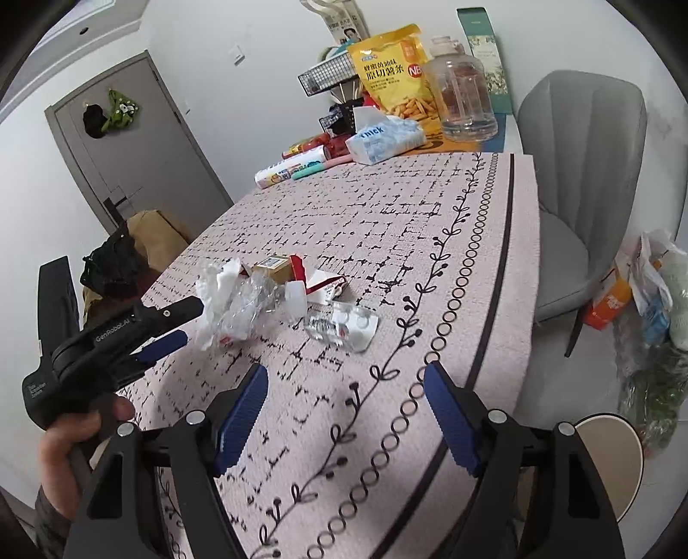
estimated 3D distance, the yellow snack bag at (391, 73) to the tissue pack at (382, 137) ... 23.9 centimetres
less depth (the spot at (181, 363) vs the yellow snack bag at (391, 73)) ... The spot at (181, 363)
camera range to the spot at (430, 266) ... 21.8 centimetres
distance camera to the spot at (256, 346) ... 22.7 centimetres
